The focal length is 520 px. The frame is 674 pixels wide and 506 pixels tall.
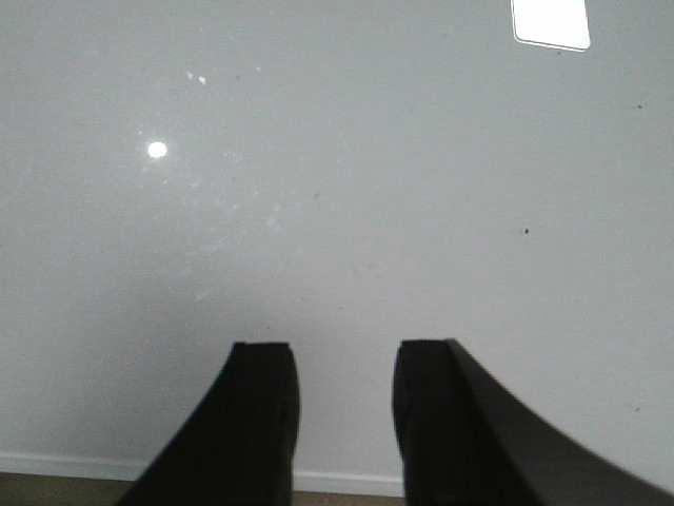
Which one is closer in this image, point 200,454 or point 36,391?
point 200,454

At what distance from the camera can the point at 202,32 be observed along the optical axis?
15.80 inches

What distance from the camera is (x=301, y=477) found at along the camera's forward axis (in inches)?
11.50

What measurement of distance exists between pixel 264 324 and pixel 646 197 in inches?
11.79

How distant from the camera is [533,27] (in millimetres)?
447

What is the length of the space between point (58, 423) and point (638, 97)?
0.481 metres

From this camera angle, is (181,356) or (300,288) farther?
(300,288)

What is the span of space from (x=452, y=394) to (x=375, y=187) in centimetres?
28.5

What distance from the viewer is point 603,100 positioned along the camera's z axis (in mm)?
426

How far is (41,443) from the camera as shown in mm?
283

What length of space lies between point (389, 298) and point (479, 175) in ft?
0.396

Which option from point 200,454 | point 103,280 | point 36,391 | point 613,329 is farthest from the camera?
point 613,329

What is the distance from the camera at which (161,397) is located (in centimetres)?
29.9

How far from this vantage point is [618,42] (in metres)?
0.453

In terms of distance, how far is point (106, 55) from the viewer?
38.2cm

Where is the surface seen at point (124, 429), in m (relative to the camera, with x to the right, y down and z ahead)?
(-0.116, 0.105, 0.290)

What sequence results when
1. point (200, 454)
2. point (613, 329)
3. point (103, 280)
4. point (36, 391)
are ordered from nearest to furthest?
point (200, 454)
point (36, 391)
point (103, 280)
point (613, 329)

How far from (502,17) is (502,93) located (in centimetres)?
8.1

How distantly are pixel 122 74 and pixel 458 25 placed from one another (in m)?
0.271

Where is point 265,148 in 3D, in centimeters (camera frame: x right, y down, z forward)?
(-4.8, -6.6, 37.0)

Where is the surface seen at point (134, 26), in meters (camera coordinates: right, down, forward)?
(-0.151, -0.161, 0.395)

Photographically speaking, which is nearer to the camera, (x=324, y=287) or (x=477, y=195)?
(x=324, y=287)

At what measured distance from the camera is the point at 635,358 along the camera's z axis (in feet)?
1.130
